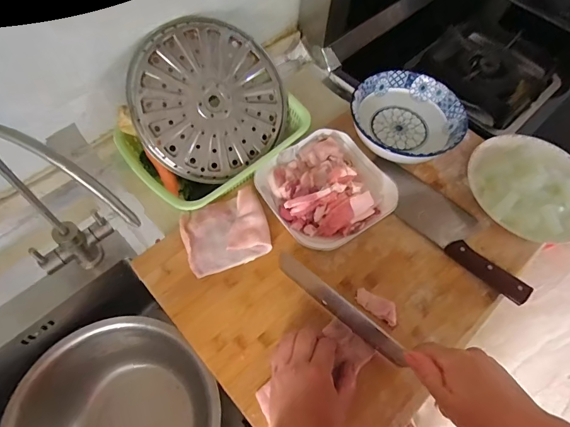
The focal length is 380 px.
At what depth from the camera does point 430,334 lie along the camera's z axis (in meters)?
0.519

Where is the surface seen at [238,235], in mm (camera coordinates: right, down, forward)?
(-69, 32, 569)

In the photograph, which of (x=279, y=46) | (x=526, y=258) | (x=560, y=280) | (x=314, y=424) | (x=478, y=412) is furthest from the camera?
(x=560, y=280)

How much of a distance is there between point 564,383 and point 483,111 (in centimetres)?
111.9

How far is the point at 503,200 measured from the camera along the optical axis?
0.570 metres

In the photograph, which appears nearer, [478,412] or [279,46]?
[478,412]

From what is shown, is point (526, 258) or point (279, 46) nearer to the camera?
point (526, 258)

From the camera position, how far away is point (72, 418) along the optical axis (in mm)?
585

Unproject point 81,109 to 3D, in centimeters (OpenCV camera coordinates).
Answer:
(-30.3, -15.4, 56.0)

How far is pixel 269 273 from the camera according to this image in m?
0.546

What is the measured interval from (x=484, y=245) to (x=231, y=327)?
15.83 inches

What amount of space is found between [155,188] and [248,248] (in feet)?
0.537

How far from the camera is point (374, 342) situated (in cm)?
51.1

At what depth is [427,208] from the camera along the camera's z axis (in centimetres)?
62.5

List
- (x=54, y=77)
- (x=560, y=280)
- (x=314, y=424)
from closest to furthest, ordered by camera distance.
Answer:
(x=314, y=424) → (x=54, y=77) → (x=560, y=280)

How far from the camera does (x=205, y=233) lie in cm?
56.5

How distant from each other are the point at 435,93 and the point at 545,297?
3.857 ft

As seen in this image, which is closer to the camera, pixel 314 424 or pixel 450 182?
pixel 314 424

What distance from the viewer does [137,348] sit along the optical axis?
25.39 inches

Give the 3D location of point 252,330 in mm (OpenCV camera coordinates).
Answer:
(-43, 156, 506)

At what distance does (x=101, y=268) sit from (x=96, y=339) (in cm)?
13.1

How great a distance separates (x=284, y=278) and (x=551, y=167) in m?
0.446

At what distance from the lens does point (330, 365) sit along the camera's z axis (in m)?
0.430
